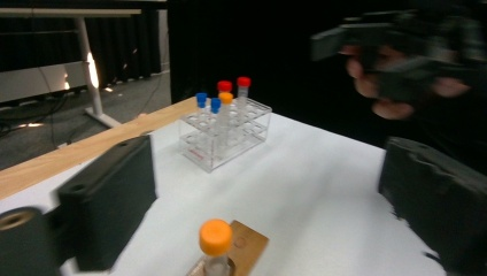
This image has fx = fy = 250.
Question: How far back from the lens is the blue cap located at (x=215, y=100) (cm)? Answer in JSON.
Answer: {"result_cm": 36.9}

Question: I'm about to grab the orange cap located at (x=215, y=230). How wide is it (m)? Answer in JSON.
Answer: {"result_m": 0.019}

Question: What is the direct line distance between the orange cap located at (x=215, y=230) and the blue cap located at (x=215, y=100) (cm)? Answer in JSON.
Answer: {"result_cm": 24.1}

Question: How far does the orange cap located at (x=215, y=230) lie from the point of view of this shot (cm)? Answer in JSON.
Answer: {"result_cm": 15.8}

